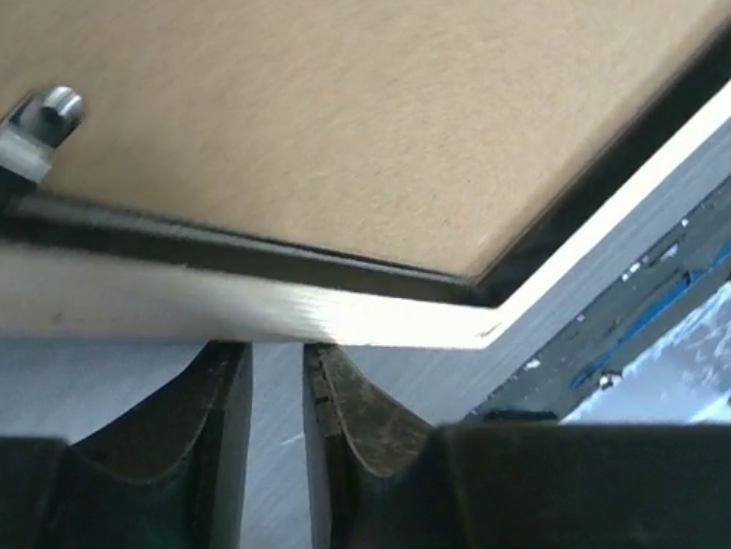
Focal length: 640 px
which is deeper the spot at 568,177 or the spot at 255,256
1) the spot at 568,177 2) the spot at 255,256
1) the spot at 568,177

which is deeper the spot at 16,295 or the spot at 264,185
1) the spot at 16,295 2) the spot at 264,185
2) the spot at 264,185

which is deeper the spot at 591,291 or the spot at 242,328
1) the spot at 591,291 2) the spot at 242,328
1) the spot at 591,291

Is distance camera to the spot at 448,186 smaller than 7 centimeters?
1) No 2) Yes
1) No

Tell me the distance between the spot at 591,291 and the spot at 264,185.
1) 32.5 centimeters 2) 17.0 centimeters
2) 17.0 centimeters

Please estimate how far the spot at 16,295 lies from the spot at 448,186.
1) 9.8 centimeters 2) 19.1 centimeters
1) 9.8 centimeters

